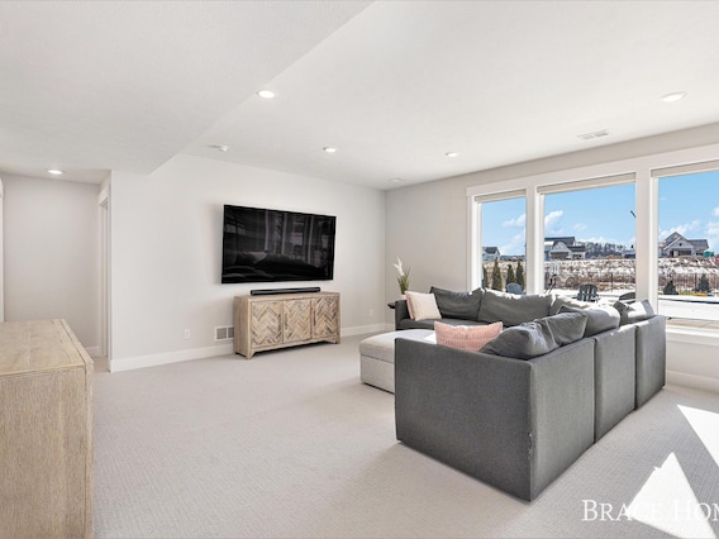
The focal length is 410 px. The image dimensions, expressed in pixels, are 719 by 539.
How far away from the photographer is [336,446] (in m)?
2.67

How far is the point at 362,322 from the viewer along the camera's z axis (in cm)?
683

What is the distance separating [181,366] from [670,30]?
5148mm

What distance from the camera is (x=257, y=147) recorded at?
456 centimetres

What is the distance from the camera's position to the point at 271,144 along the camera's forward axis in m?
4.45

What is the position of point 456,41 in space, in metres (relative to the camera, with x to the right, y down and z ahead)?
(0.56, -1.32, 2.32)

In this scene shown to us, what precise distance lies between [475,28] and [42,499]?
9.77ft

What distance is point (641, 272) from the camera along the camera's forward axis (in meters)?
4.17

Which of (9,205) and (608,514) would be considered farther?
(9,205)

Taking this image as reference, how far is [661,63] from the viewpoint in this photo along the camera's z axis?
100 inches

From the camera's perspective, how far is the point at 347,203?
21.6ft

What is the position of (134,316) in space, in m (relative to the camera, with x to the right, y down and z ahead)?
(-2.54, 0.54, 4.70)

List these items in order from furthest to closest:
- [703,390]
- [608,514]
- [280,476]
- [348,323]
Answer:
[348,323], [703,390], [280,476], [608,514]

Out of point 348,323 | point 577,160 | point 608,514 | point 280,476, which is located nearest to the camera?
point 608,514

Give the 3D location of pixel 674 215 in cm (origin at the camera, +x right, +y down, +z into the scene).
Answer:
(323, -55, 405)

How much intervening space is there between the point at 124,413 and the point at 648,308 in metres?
4.71

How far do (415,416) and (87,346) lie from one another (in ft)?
15.9

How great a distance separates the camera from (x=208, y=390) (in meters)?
3.86

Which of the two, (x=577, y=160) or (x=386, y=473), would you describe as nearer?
(x=386, y=473)

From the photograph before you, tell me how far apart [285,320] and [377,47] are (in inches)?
147

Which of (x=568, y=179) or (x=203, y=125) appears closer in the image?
(x=203, y=125)

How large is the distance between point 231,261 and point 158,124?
8.24 feet

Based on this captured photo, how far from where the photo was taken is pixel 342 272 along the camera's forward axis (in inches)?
258
